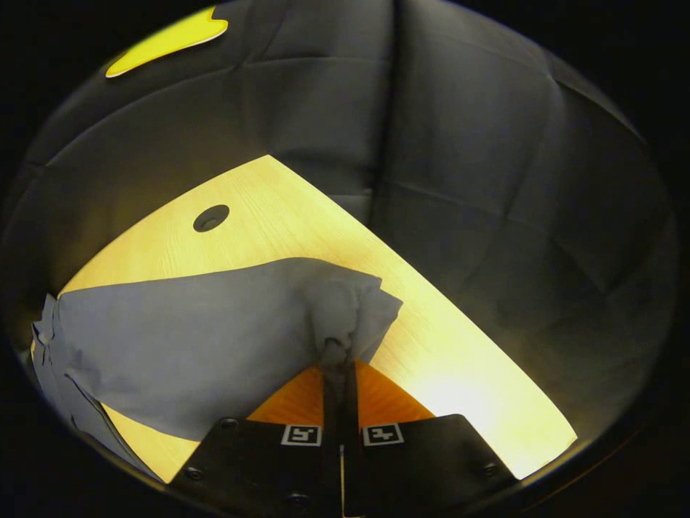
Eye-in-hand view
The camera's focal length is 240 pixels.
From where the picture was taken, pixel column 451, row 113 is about 27.2 cm away.
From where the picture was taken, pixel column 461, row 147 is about 30.6 cm away.
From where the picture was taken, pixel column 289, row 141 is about 34.3 cm away.
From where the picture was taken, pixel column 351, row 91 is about 28.9 cm away.
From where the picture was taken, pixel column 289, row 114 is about 29.4 cm away.
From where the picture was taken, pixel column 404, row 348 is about 15.4 cm away.
